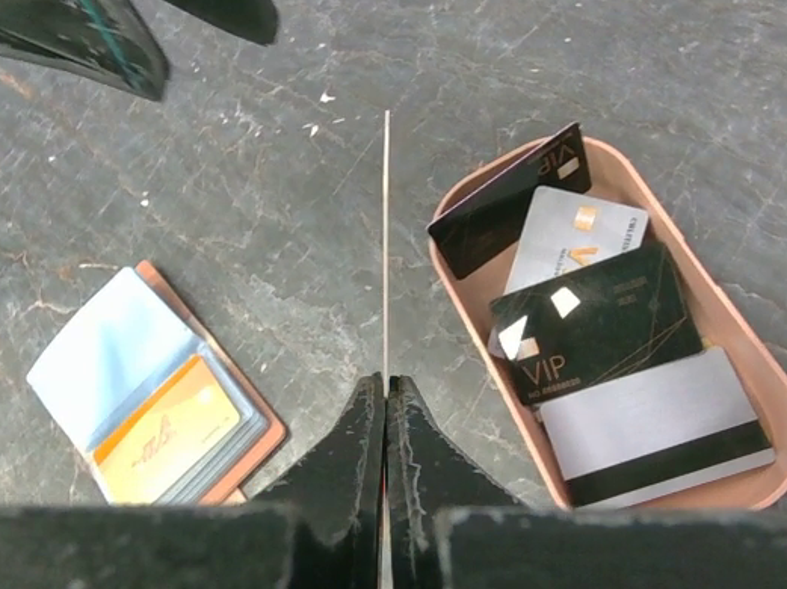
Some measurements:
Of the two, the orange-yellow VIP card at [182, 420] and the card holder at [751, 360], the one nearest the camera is the card holder.
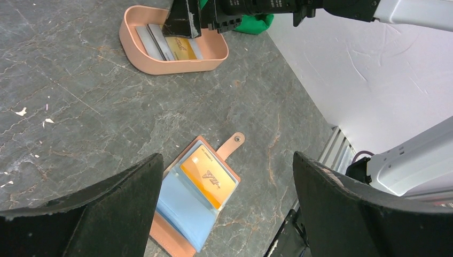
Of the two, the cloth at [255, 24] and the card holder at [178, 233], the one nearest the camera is the card holder.
